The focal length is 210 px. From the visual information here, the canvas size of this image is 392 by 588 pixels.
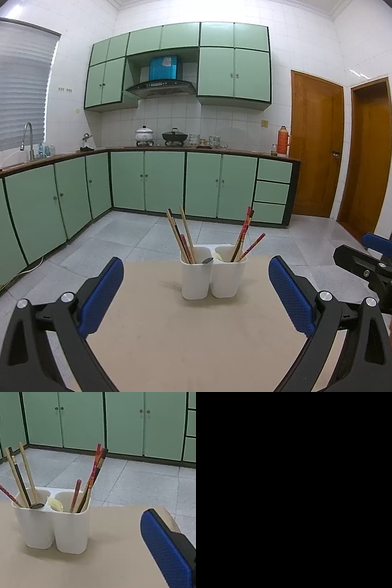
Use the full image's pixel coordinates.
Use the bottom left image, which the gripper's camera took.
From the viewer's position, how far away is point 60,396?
1.863 meters

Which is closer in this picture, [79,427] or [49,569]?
[49,569]

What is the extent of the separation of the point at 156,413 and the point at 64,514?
60.85 inches

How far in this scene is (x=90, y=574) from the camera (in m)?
0.403

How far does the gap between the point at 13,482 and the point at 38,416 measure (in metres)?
0.815

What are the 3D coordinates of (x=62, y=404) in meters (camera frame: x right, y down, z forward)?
(-0.328, -0.822, 1.902)

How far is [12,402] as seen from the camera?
1917 mm

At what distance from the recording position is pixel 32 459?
2.063 metres

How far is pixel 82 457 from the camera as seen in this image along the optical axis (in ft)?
6.788

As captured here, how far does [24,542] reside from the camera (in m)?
0.469

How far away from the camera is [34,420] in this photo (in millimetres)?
2108

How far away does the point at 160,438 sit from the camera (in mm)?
1763

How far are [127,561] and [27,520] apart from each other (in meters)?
0.222

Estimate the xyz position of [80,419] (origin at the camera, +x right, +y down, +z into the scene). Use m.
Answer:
(-0.154, -0.661, 1.929)

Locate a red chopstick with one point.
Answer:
(2, 487)

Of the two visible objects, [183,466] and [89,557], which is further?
[183,466]
